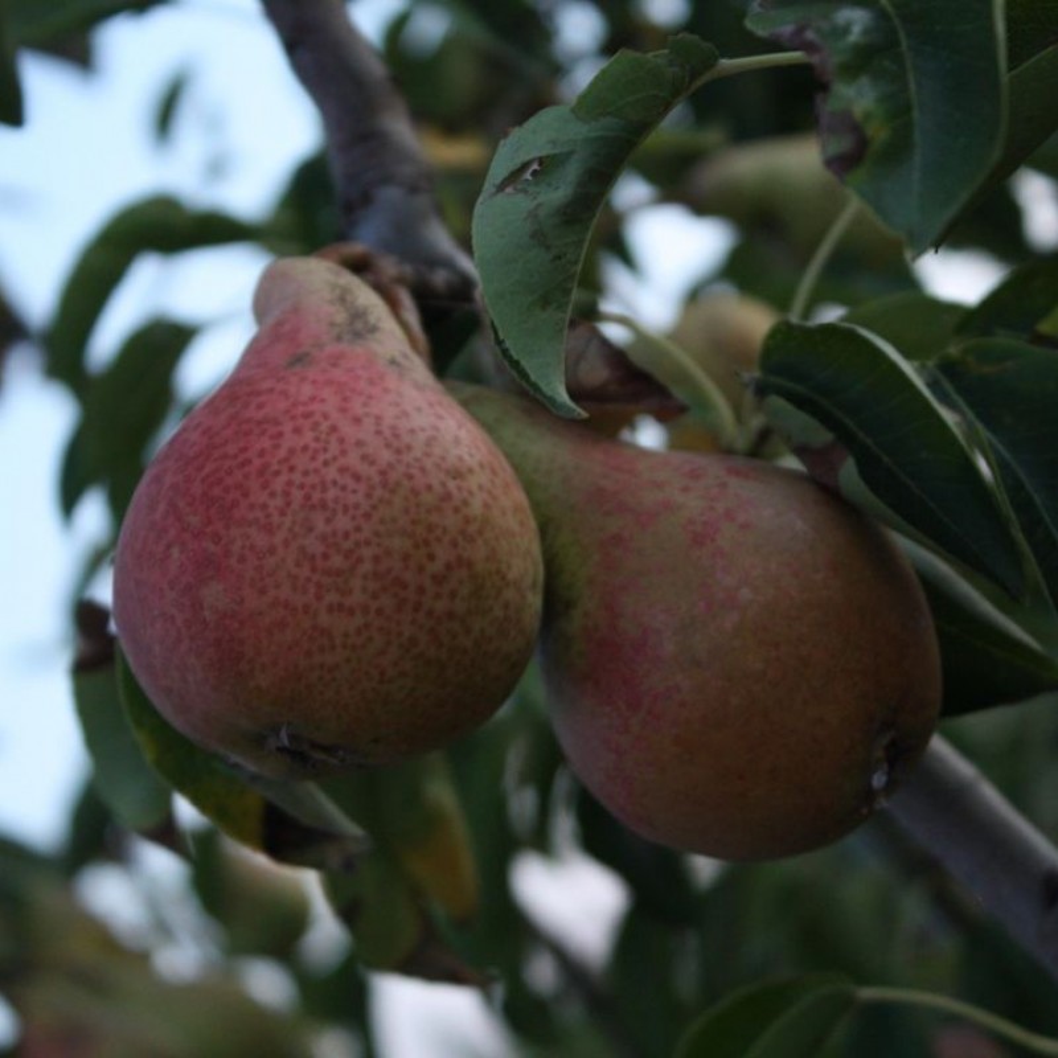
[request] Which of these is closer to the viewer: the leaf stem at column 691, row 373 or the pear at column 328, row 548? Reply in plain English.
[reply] Comparing the leaf stem at column 691, row 373 with the pear at column 328, row 548, the nearer to the camera is the pear.
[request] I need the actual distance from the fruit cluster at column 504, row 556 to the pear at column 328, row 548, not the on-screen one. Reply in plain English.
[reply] The fruit cluster at column 504, row 556 and the pear at column 328, row 548 sit about 31 millimeters from each other.
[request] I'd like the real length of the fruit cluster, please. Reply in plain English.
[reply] At its longest, the fruit cluster measures roughly 129 millimeters.
